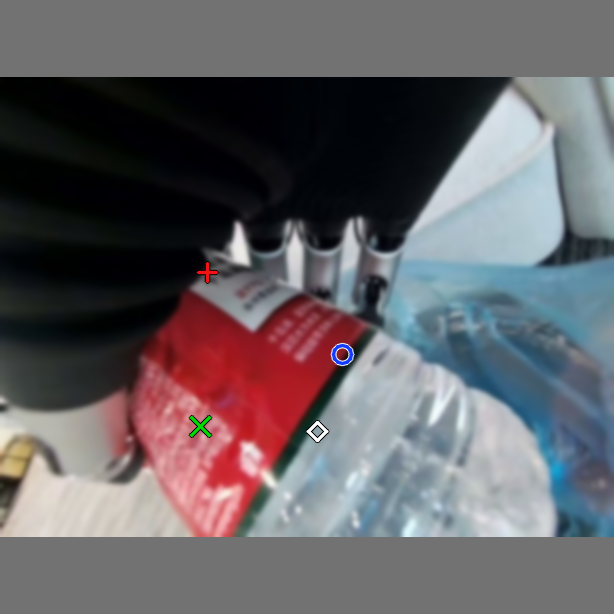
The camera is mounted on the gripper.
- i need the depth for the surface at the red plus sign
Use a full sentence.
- Along the camera's viewing axis, the surface at the red plus sign is 0.089 metres out.
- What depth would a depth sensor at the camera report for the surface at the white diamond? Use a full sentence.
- The distance from the camera to the surface at the white diamond comes out to 0.070 metres.
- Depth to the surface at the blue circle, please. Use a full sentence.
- The scene depth at the surface at the blue circle is 0.076 metres.
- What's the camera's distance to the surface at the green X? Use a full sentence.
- Measured from the camera, the surface at the green X is 0.073 metres away.
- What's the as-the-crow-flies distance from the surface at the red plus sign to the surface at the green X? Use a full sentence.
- The vector from the surface at the red plus sign to the surface at the green X has a length of 0.044 metres.
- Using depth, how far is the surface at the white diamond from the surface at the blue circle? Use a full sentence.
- The actual distance between the surface at the white diamond and the surface at the blue circle is close to 0.020 metres.
